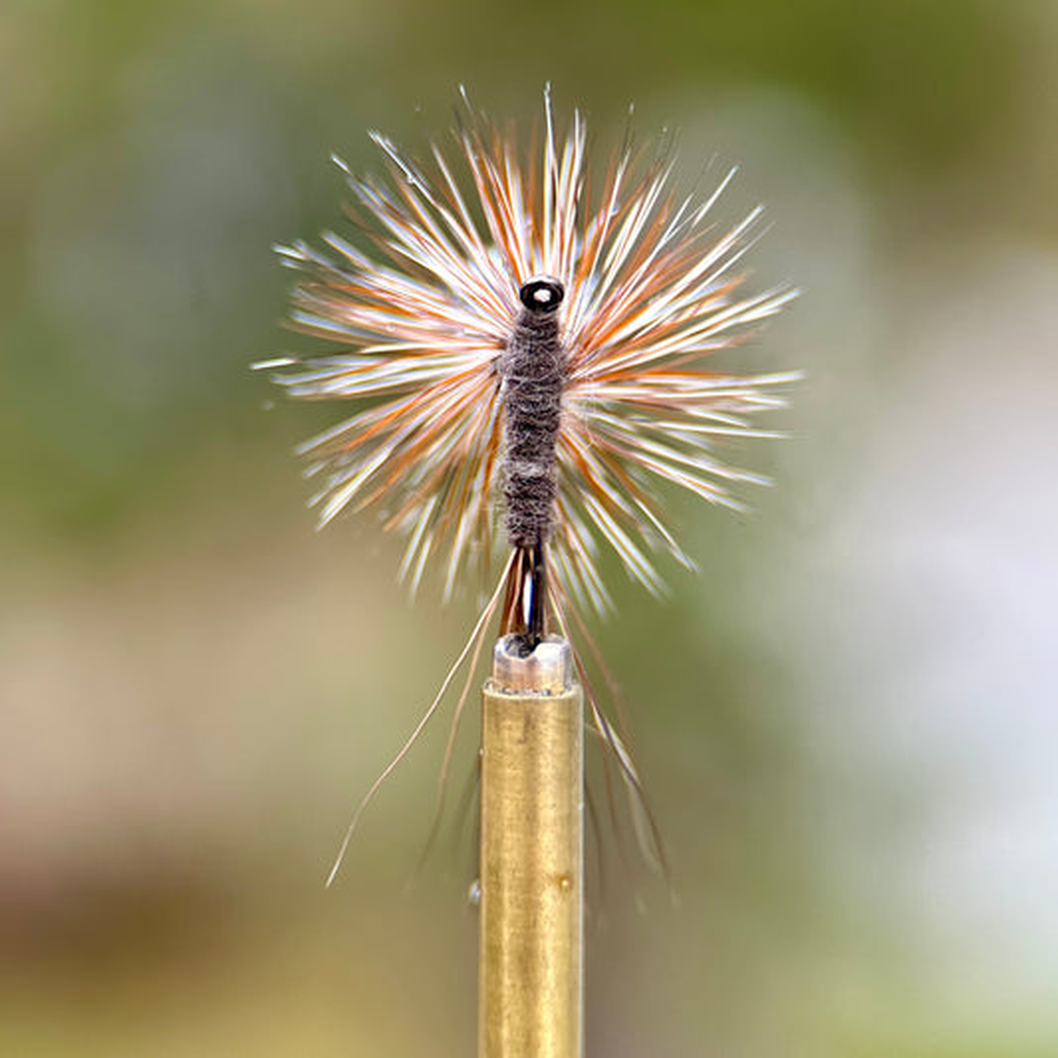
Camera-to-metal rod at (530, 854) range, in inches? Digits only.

1.7

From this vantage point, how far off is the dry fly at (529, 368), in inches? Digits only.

1.8

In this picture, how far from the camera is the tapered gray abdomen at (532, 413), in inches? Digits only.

1.8

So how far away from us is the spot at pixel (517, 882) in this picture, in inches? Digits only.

1.7

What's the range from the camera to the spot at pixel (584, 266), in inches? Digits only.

1.9

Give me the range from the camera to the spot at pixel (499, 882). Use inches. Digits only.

1.8

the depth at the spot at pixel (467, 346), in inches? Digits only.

1.9

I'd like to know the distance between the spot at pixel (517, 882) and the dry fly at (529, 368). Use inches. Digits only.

0.6

